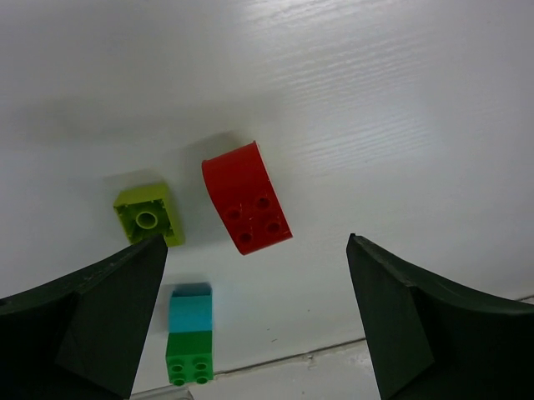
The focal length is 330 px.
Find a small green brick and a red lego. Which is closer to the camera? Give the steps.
Small green brick: at (188, 356), depth ≈ 22.2 cm
Red lego: at (236, 178), depth ≈ 16.5 cm
Compare the depths: 16.5 < 22.2
Closer to the camera: red lego
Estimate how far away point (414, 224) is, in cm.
26.4
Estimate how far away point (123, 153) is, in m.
0.204
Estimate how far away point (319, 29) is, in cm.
18.5
